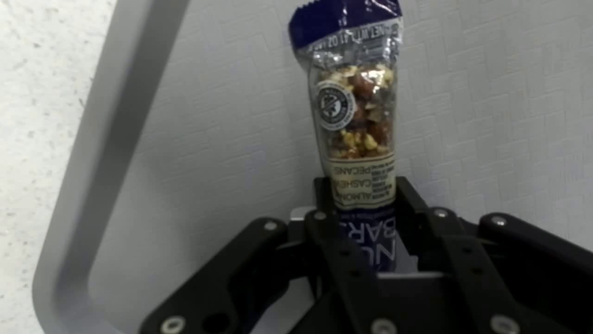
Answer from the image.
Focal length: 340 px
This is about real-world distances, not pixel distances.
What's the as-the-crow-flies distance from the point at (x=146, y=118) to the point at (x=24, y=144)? 64mm.
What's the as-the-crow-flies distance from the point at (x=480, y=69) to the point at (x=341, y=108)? 69mm.
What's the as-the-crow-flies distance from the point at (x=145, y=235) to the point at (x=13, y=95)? 89mm.
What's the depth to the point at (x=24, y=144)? 165mm.
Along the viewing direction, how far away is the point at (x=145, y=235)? 179mm.
